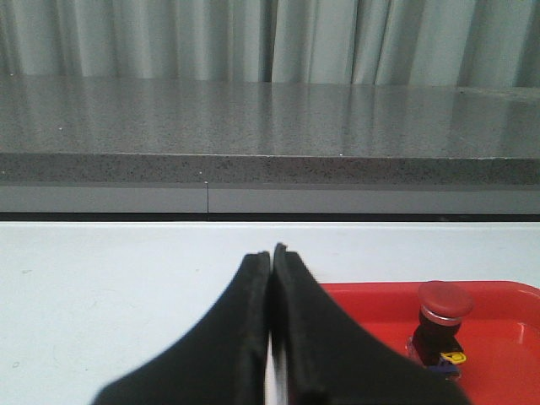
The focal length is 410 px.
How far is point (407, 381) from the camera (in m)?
0.060
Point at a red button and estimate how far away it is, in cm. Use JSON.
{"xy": [447, 299], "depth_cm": 30.0}
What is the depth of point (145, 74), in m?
1.134
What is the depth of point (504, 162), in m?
0.555
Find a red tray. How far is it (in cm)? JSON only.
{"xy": [499, 333], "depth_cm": 38.4}
